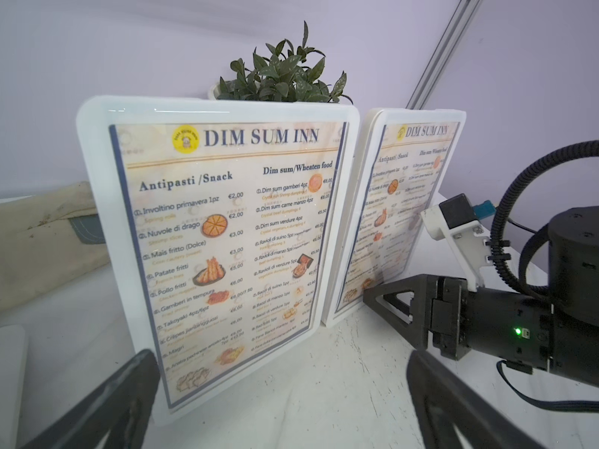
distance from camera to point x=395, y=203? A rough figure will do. 260 millimeters.
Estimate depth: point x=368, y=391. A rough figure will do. 260 millimeters.
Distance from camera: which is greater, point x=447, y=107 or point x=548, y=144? Point x=447, y=107.
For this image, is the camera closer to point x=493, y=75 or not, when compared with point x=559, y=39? No.
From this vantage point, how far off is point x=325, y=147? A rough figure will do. 163 millimeters.
